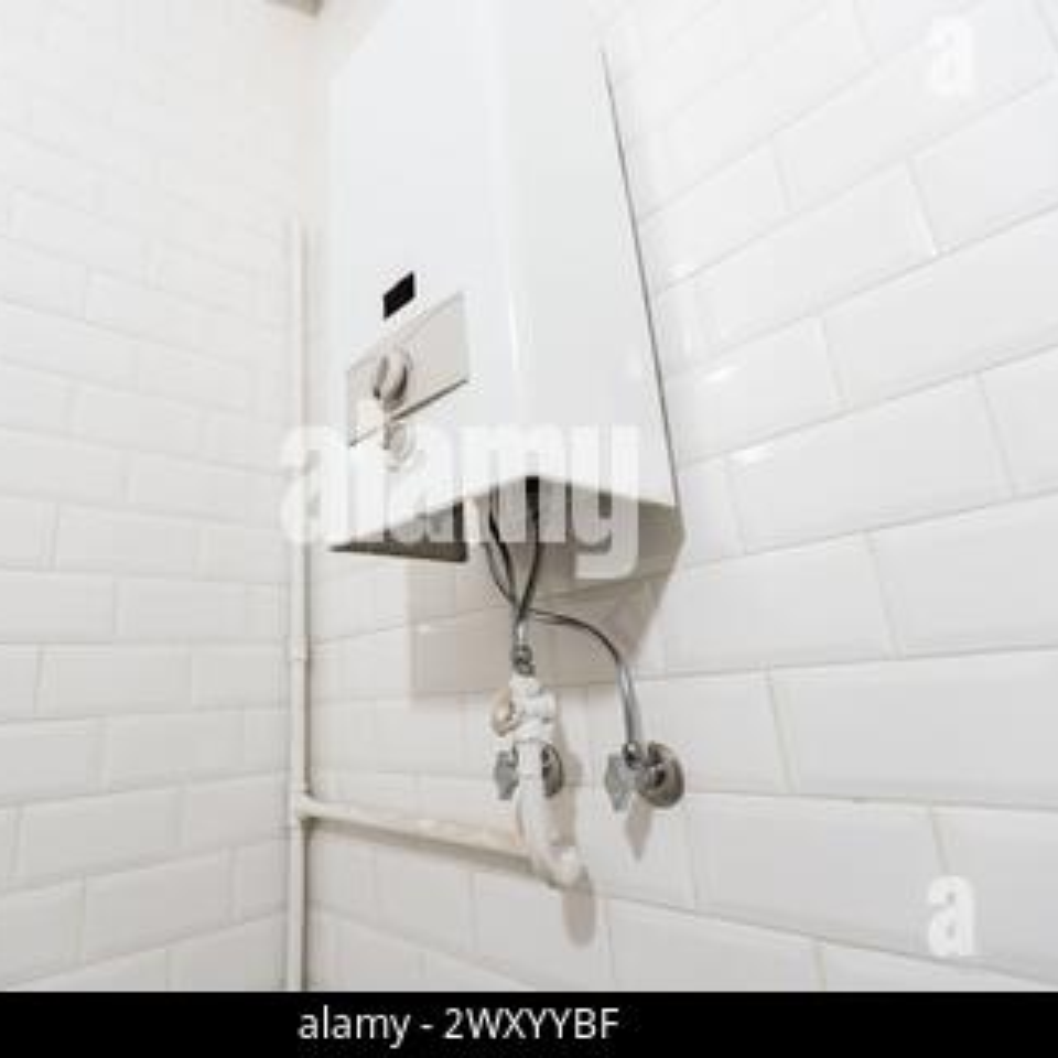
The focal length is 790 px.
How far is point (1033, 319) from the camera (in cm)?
45.8
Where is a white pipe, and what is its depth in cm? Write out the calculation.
Pixel: (299, 652)
Edge pixels: (292, 223), (299, 990)
Size in pixels = sqrt((299 - 292)^2 + (990 - 223)^2) = 767 px
Physical size ≈ 89.2 cm
Depth = focal length * physical size / size in pixels = 790 * 89.2 / 767 = 91.9 cm
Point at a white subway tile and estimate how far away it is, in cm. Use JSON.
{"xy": [1000, 302], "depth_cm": 47.0}
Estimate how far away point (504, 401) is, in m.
0.509
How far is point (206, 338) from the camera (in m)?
0.970
